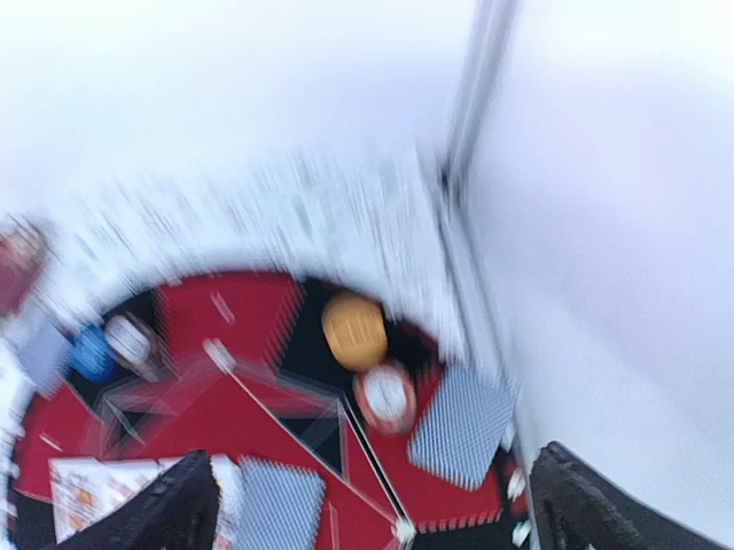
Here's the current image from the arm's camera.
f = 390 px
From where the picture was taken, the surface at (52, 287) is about 35 cm away.
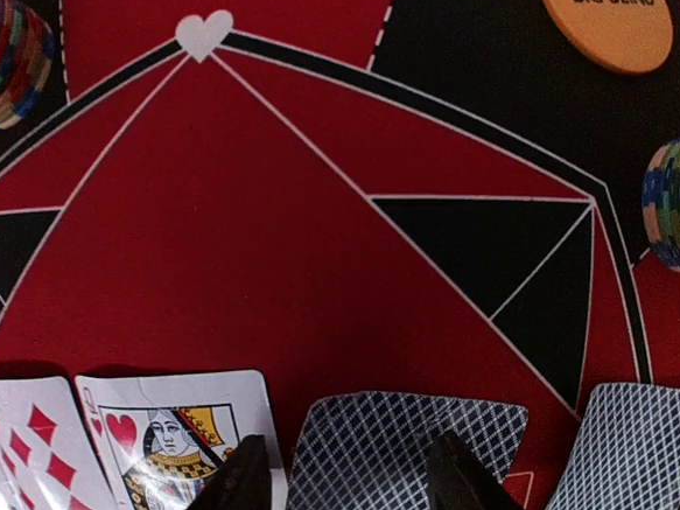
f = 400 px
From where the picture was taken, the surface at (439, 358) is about 9 cm away.
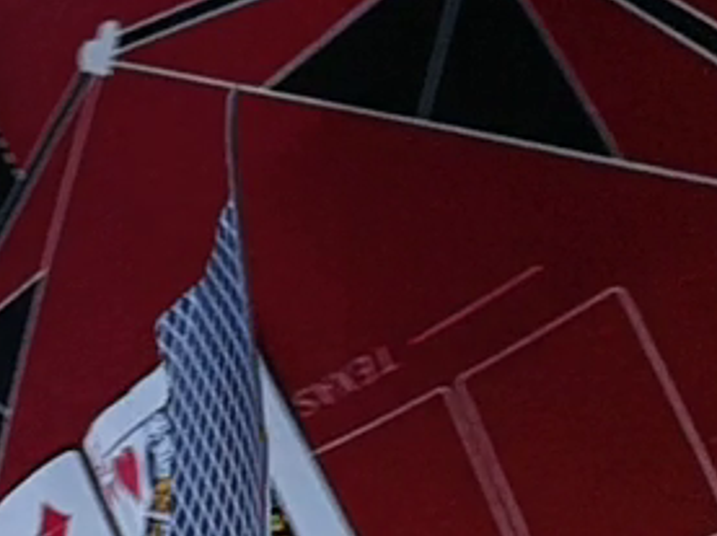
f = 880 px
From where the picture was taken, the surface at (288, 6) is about 19 cm away.
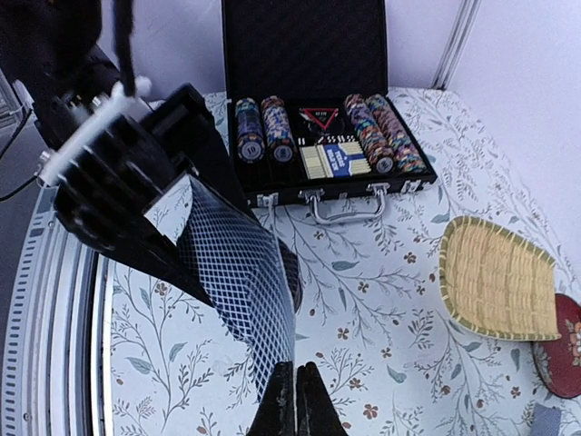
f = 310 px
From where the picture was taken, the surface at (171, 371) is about 28 cm away.
